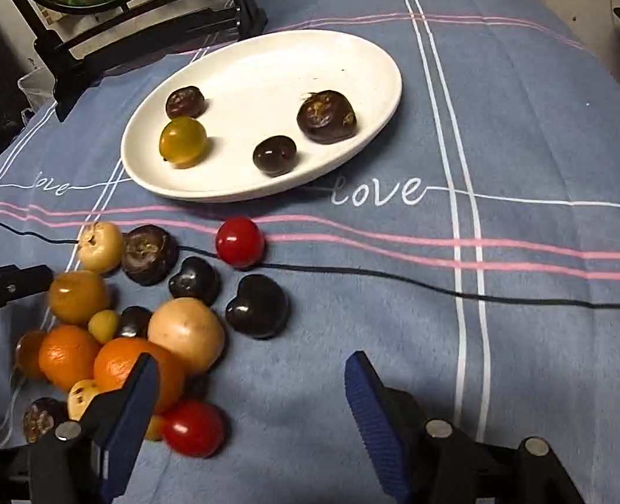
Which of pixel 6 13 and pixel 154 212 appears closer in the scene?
pixel 154 212

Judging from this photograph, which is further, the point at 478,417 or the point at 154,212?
the point at 154,212

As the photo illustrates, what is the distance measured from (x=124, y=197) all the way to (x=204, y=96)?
0.470ft

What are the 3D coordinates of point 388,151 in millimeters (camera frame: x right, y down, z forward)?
(59, -74, 255)

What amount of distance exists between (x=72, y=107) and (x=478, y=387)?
655mm

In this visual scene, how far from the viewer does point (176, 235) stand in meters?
0.254

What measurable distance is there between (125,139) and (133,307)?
0.176 m

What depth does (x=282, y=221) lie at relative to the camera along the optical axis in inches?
9.32

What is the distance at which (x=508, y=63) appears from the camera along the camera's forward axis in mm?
280

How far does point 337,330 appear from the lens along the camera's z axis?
19.0 centimetres

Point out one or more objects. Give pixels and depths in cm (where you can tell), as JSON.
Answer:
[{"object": "thin black cable", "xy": [435, 287]}, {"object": "biggest", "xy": [326, 117], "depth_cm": 25.4}, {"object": "yellow tomato", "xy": [183, 141], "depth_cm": 26.8}, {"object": "white oval plate", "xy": [259, 66], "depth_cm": 35.7}]

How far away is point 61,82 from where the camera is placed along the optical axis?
1.488 feet

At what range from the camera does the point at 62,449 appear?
2.15 inches

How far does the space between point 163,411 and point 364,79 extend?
1.008 feet

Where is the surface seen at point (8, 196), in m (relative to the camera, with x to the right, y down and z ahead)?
(-0.402, -0.082, 0.355)

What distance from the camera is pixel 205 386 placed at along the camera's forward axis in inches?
7.30

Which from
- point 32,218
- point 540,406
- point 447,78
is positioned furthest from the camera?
point 32,218

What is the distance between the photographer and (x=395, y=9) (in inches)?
14.93
